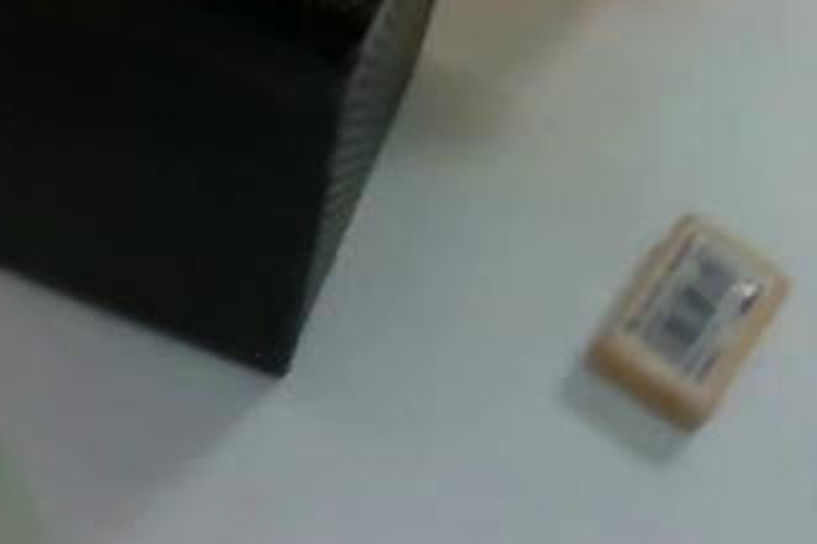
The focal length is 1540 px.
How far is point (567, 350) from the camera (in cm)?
27.5
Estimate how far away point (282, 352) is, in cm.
25.5
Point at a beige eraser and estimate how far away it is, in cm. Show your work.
Position in the image: (706, 294)
Edge pixels: (640, 399), (740, 241)
Size in pixels = √((740 - 640)² + (399 - 241)²) = 187 px
True size ≈ 3.4 cm
Depth = focal length × true size / size in pixels = 1540 × 3.4 / 187 = 28.0 cm
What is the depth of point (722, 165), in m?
0.297
